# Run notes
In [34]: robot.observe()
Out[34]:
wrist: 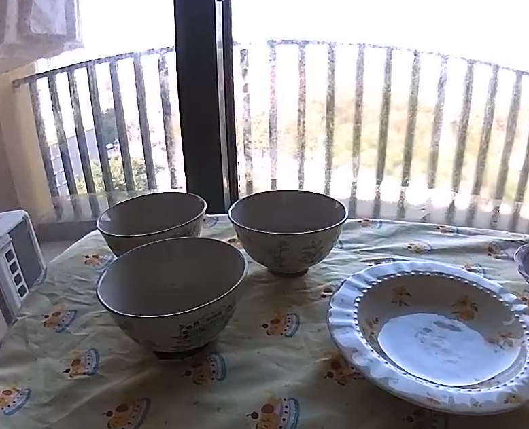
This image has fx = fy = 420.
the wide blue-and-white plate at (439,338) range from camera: 0.34 m.
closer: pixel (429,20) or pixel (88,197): Pixel (429,20).
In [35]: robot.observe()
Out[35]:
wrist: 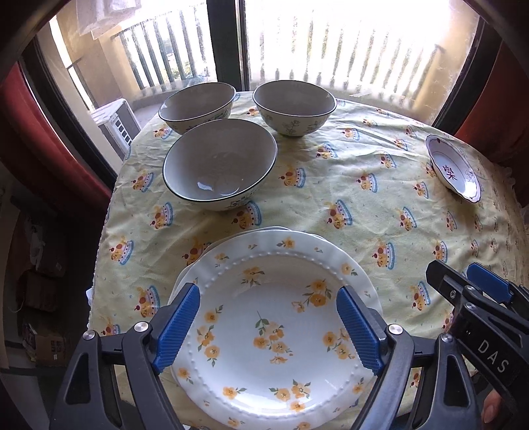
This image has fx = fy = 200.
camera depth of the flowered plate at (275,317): 0.19 m.
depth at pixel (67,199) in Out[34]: 2.45 m.
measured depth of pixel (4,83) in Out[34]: 2.03 m.
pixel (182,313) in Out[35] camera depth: 0.09 m.
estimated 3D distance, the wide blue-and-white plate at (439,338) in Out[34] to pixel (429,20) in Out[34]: 0.59 m.
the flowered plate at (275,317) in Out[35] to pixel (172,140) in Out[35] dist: 0.33 m.
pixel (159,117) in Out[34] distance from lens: 2.17 m.
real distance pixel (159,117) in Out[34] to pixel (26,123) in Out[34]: 0.88 m.
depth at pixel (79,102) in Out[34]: 2.18 m.
